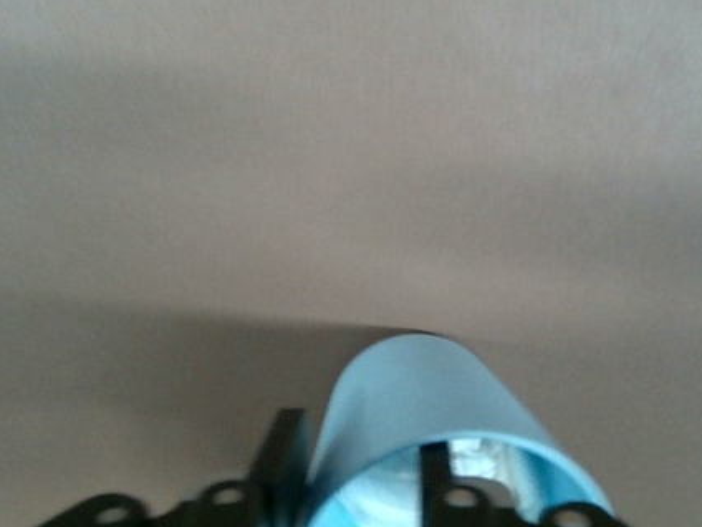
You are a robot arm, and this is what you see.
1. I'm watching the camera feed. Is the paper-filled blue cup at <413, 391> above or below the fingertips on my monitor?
above
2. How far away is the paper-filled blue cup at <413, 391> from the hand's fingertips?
2.5 cm
